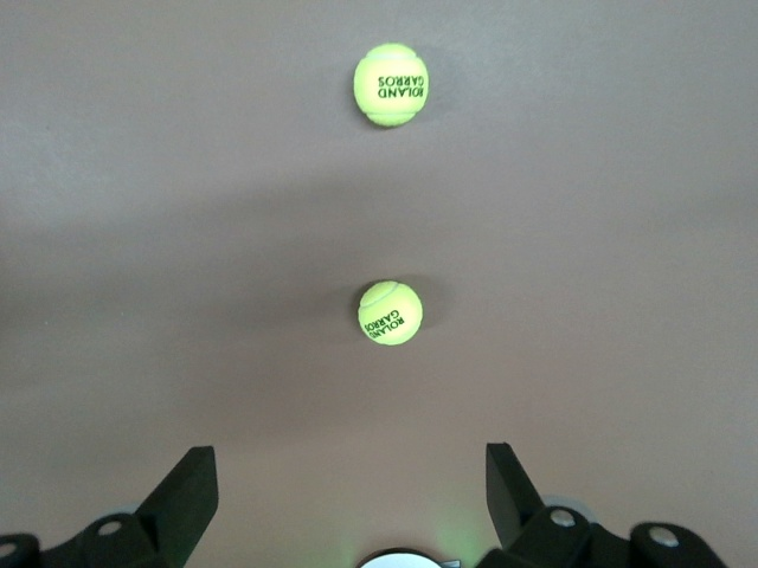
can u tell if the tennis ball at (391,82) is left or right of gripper right
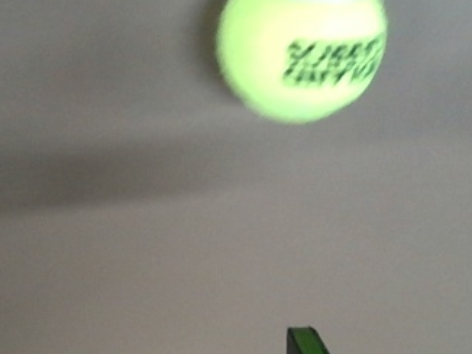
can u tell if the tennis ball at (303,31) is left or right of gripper right
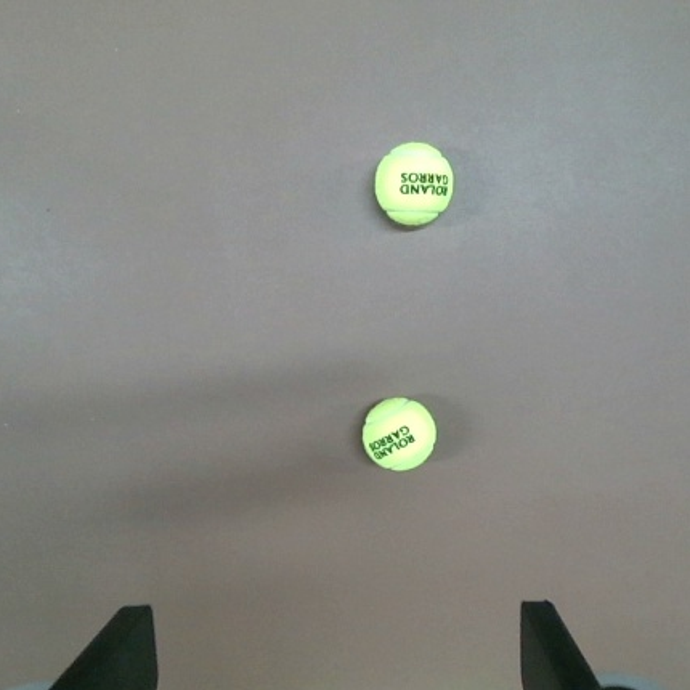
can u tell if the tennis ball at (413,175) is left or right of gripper right
